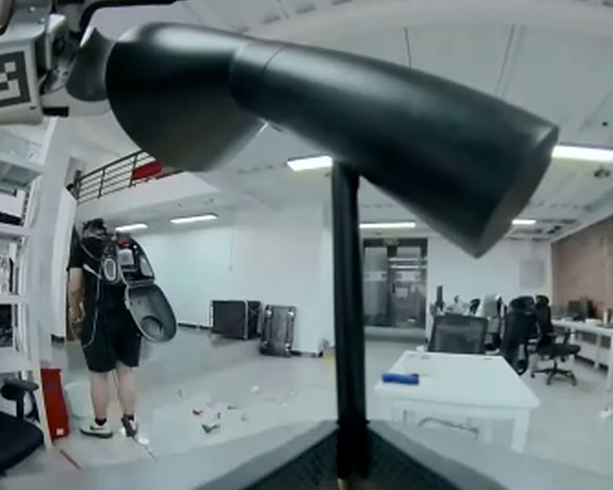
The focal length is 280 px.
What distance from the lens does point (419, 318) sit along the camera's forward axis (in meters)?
4.47

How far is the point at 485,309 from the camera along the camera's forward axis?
3377mm

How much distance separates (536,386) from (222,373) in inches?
161.92

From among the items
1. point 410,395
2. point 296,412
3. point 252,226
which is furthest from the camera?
point 252,226

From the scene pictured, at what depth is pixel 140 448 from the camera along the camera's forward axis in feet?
4.95

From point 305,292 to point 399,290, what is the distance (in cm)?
167.6

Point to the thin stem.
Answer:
(345,287)

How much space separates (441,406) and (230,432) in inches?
70.06

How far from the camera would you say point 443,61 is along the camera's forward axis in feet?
5.86

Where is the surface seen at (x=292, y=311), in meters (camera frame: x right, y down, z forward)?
(-0.250, 1.110, 4.607)

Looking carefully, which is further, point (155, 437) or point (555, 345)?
point (555, 345)

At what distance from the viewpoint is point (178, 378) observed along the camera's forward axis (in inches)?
121.85

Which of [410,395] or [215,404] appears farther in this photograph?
[215,404]

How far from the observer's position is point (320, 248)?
4.66 meters

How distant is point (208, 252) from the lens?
5.39 metres

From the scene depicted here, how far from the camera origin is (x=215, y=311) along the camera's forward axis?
477.2 cm

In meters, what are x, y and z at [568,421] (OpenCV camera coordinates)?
(2.319, 1.538, 1.473)

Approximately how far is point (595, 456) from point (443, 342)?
153.6 centimetres
